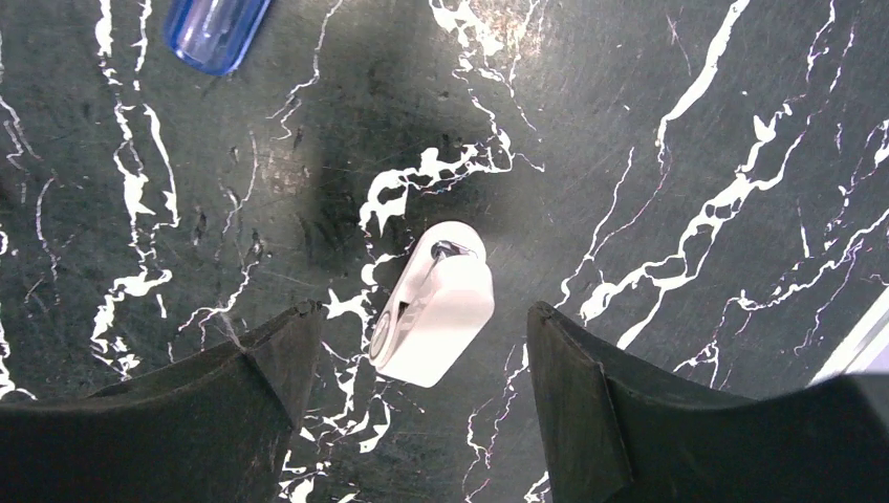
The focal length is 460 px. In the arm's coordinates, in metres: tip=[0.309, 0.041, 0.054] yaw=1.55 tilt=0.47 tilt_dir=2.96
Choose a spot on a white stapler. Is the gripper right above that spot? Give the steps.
White stapler: pixel (439, 306)
Going straight down, the gripper lands at: (420, 295)
Gap right in the picture ≈ 0.007 m
Gap up in the picture ≈ -0.001 m
Picture right, in the arm's axes = (cos(yaw), sin(yaw)) = (cos(1.55), sin(1.55)) = (0.021, 1.000)
Picture up, in the arm's axes = (-sin(yaw), cos(yaw)) = (-1.000, 0.021)
Move = gap right × picture right + gap up × picture up = 0.007 × (0.021, 1.000) + (-0.001) × (-1.000, 0.021) = (0.001, 0.007) m
New position = tip + move = (0.309, 0.041) + (0.001, 0.007) = (0.310, 0.048) m
Length of the move = √(0.001² + 0.007²) = 0.007 m
Lined up (within 0.02 m)? 0.007 < 0.02, so yes
